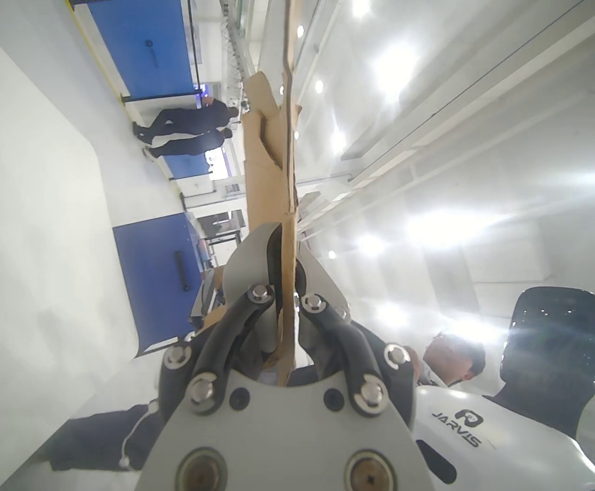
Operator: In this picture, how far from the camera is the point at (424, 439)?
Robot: 11.6 inches.
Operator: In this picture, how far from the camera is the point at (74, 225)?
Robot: 17.4 inches.
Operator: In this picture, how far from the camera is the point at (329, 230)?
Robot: 283.7 inches.
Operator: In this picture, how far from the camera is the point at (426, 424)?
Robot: 12.0 inches.
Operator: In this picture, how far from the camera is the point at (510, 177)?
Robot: 128.6 inches.
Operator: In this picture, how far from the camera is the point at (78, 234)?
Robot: 17.7 inches.
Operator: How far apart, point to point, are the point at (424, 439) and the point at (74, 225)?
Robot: It comes to 28.8 inches.
